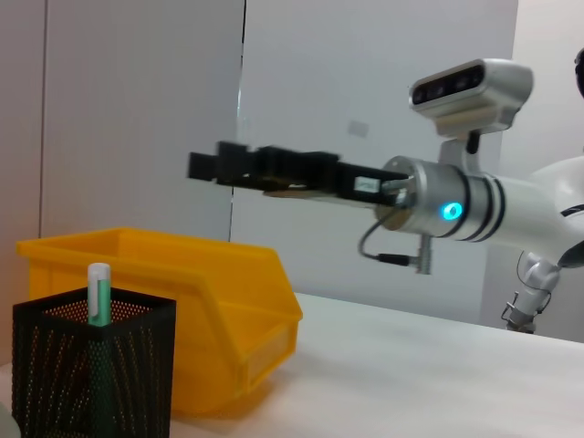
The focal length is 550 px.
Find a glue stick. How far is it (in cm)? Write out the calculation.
Location: (99, 297)
Opposite edges: (88, 294), (110, 294)
Apparent size = 110 - 88 = 22 px
Physical size ≈ 1.5 cm
Distance from the camera = focal length * physical size / apparent size = 550 * 1.5 / 22 = 37.5 cm
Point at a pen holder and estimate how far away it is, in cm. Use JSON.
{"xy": [91, 366], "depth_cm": 31.9}
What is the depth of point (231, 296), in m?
0.555
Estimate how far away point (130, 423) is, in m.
0.346
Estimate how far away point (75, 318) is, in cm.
38.8
